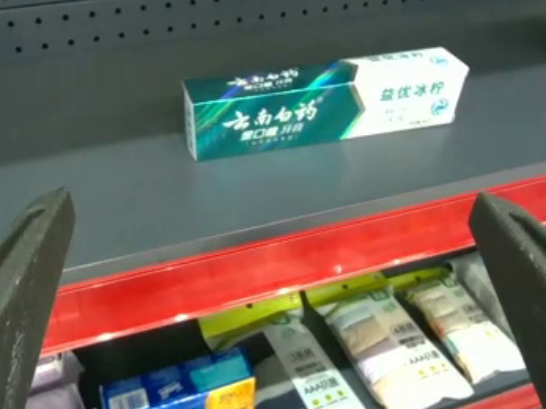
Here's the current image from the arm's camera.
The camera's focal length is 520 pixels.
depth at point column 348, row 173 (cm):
38.0
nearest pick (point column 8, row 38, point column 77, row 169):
point column 77, row 169
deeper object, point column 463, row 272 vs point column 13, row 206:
point column 463, row 272
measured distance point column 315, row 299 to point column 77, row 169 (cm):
49.9
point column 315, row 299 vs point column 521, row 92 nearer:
point column 521, row 92
